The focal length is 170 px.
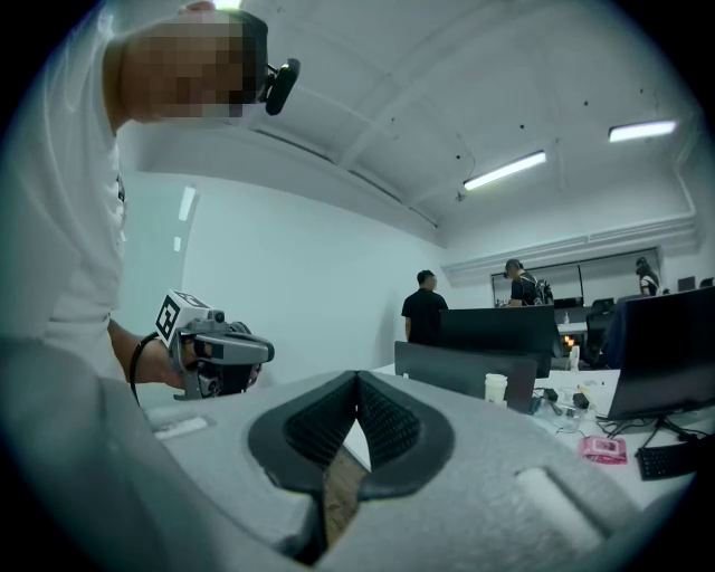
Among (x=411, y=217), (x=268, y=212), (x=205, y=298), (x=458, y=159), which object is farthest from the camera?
(x=411, y=217)

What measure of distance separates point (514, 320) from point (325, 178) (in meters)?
2.761

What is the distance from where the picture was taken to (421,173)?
2.651 metres

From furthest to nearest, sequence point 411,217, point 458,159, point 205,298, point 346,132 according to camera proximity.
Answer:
point 411,217 → point 458,159 → point 346,132 → point 205,298

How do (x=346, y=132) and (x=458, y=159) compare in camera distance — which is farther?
(x=458, y=159)

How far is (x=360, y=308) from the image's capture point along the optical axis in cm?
212.7

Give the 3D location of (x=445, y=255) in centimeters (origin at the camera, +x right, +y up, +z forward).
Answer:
(201.0, 70.2, 366.5)

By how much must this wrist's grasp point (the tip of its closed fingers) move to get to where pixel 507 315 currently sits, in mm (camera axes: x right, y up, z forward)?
(766, -103, 584)

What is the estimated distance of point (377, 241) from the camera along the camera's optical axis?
2447 millimetres

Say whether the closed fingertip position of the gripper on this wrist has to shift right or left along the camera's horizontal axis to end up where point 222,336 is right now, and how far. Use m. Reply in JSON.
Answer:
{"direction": "left", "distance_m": 0.189}

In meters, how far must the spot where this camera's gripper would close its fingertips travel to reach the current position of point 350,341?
1.981

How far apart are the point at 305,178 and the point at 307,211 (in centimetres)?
69.7

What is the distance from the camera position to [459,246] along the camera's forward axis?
3.518m

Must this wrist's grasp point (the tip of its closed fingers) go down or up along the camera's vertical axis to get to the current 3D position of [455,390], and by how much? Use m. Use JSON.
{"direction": "down", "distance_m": 0.512}

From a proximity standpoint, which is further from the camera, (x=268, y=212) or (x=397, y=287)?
(x=397, y=287)

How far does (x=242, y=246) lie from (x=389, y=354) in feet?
7.458

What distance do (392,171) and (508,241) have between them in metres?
2.712

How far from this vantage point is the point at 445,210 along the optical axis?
358.0 centimetres

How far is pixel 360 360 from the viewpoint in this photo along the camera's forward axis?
2.029 metres

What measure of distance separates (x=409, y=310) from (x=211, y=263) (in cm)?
219.2

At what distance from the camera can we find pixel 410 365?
1000 millimetres

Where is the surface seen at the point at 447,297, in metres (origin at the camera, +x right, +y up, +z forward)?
(1.951, -0.278, 3.480)

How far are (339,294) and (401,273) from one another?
3.917 ft

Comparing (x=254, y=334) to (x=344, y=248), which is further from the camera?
(x=344, y=248)

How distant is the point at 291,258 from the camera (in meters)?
1.703

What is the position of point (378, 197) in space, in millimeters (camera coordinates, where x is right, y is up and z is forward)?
(342, 1599, 2843)

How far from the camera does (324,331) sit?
181.5 cm
